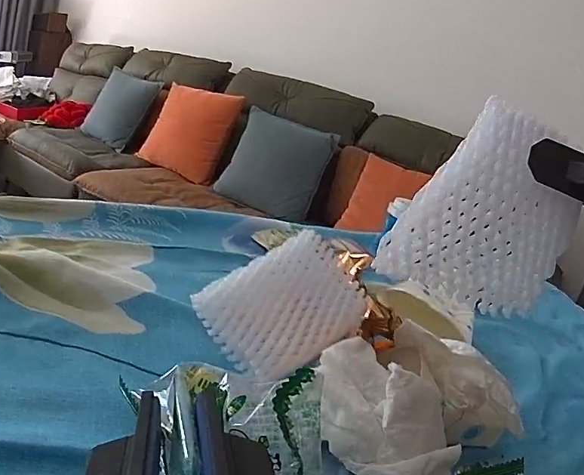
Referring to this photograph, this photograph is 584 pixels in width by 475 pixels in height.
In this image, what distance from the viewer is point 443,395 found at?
0.240 m

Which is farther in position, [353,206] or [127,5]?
[127,5]

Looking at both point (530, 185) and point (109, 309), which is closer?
point (530, 185)

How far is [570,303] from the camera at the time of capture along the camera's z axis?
65.3 centimetres

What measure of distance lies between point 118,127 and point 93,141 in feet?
0.439

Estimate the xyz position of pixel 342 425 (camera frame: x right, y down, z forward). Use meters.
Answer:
(0.028, 0.088, 0.209)

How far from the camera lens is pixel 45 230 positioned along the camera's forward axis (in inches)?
13.85

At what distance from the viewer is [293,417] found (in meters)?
0.209

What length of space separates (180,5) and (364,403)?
2.589 meters

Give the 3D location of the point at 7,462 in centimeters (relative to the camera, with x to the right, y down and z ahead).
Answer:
(-11.1, 9.1, 14.5)

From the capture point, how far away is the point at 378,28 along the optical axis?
1754 mm

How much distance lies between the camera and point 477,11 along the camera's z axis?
152.7cm

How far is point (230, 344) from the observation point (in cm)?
25.8

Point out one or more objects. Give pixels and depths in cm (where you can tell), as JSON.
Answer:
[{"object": "gold wrapper", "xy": [374, 320], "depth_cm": 23.7}, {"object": "white foam fruit net", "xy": [284, 309]}]

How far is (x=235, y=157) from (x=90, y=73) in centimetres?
132.9

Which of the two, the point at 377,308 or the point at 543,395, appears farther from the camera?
the point at 543,395

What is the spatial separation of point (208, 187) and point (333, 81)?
0.710 metres

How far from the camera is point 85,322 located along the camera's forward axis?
0.259 metres
